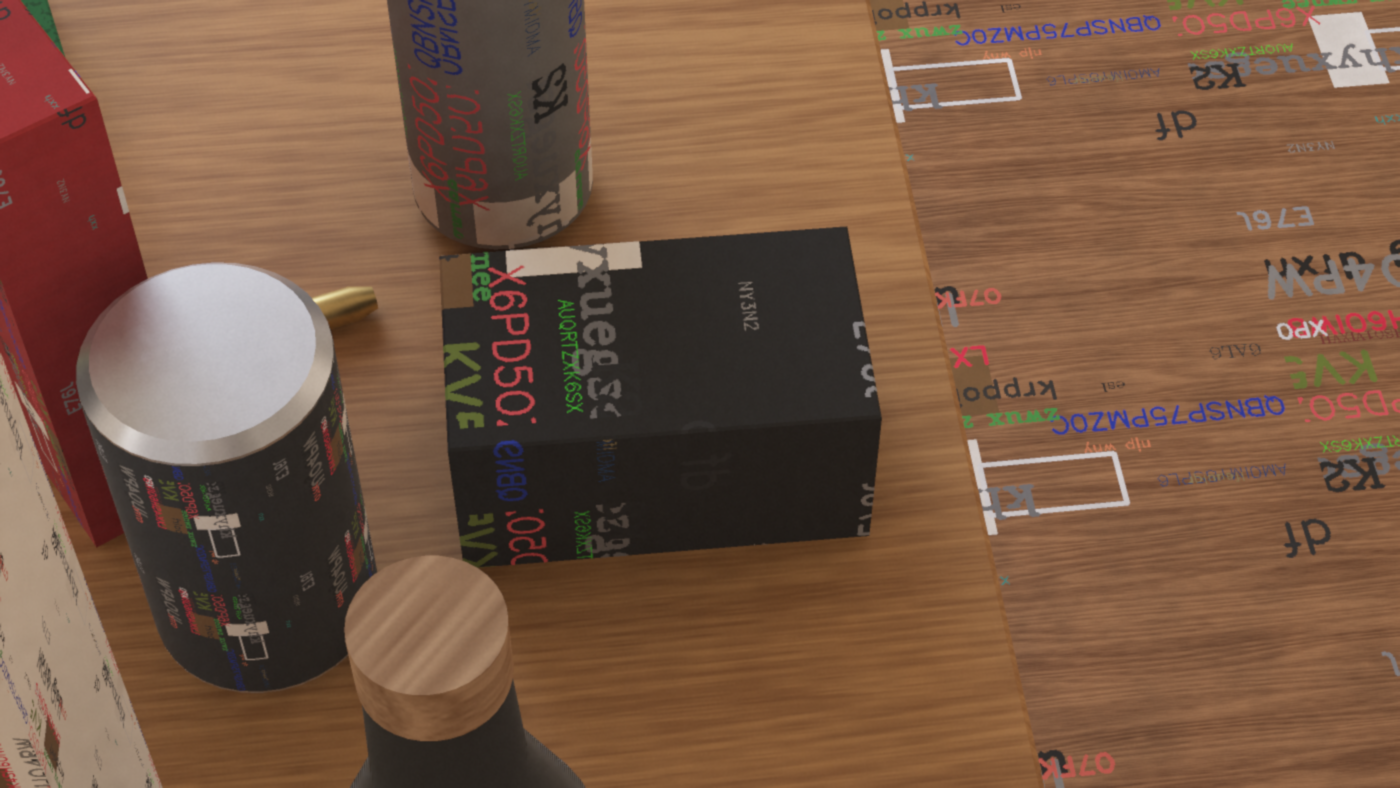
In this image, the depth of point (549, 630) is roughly seven hundred nine millimetres.
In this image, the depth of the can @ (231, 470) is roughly six hundred five millimetres.
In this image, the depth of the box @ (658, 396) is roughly six hundred eighty-four millimetres.
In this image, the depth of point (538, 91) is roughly seven hundred thirty-eight millimetres.
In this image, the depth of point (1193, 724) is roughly one thousand five hundred forty-six millimetres.
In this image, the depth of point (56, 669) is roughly four hundred sixty-eight millimetres.
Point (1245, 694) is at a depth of one thousand five hundred sixty millimetres.
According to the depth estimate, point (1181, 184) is one thousand eight hundred twenty-eight millimetres from the camera.
